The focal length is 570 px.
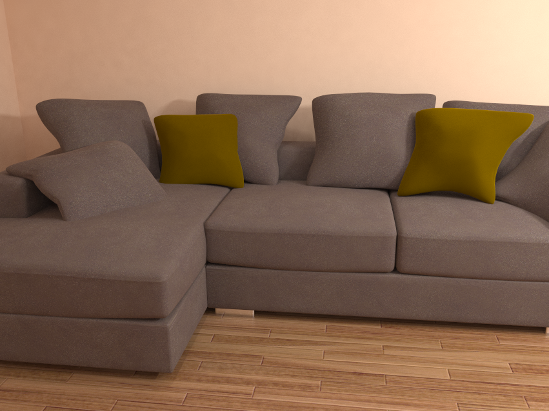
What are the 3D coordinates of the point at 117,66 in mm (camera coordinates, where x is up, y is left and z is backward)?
(1043, 1177, -4282)

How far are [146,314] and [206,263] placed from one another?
71cm

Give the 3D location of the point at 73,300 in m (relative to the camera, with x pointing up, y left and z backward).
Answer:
(-0.42, 0.88, -2.47)

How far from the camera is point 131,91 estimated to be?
4.32 m

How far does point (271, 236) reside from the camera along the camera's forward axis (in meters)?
2.95

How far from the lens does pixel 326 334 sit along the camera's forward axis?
9.69ft

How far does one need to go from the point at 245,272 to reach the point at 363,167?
1025mm

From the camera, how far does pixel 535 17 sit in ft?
12.6

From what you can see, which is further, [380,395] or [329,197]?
[329,197]

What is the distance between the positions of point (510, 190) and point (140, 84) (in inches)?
106

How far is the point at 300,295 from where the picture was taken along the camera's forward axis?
9.95 feet

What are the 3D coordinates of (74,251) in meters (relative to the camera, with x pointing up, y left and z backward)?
(-0.21, 0.91, -2.56)

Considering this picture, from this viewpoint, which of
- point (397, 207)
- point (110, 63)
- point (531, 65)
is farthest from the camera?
point (110, 63)

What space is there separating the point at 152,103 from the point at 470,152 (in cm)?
236

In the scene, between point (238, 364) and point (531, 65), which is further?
point (531, 65)

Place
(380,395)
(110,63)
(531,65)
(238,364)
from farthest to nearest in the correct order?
(110,63)
(531,65)
(238,364)
(380,395)

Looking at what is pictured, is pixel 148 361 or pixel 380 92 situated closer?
pixel 148 361

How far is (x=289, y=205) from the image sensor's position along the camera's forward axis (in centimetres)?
317

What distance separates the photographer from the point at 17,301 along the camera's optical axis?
2.52 m

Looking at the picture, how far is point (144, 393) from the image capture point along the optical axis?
2468 mm

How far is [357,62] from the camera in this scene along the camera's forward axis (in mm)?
4054

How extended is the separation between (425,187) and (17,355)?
2.32 meters

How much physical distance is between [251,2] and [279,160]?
3.77 ft
